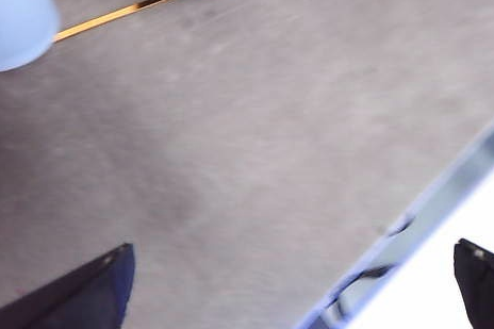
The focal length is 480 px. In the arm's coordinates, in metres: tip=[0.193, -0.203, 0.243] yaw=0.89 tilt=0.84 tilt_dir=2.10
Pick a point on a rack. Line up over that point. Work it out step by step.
Rack: pixel (128, 10)
Where the gripper would land: (168, 328)
Offset right in the image ≈ -0.059 m
Offset up in the image ≈ 0.244 m
Image right, in the arm's axes = (cos(yaw), sin(yaw)) = (cos(0.89), sin(0.89)) = (0.629, 0.777)
Image up, in the arm's axes = (-sin(yaw), cos(yaw)) = (-0.777, 0.629)
Move = offset right × image right + offset up × image up = -0.059 × (0.629, 0.777) + 0.244 × (-0.777, 0.629) = (-0.227, 0.108) m
New position = tip + move = (0.193, -0.203) + (-0.227, 0.108) = (-0.034, -0.095) m
Length of the move = √((-0.227)² + 0.108²) = 0.251 m
Lined up to begin with (within 0.02 m)? 0.251 ≥ 0.02, so no
